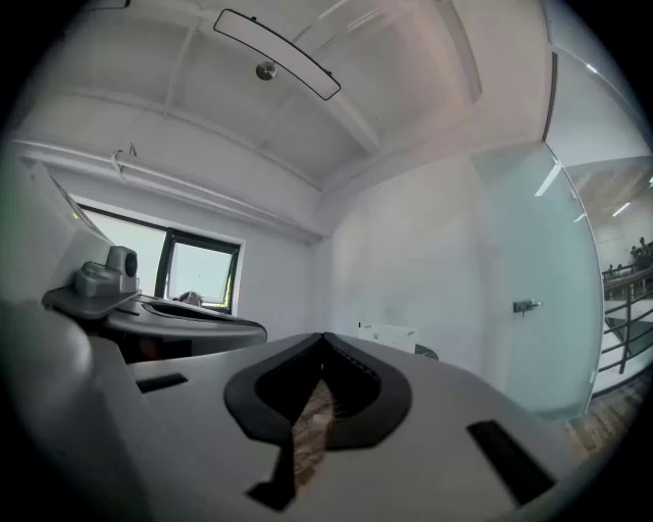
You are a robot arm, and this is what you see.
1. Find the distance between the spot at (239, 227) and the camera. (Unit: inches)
71.8 inches.
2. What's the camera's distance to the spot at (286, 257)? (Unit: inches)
It's roughly 88.1 inches from the lens.
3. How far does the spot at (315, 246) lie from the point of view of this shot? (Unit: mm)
About 2451 millimetres.
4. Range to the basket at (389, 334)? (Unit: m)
It's about 0.855 metres away.
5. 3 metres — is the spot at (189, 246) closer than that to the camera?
Yes
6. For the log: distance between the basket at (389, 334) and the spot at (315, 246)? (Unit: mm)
Estimated: 1823 millimetres.
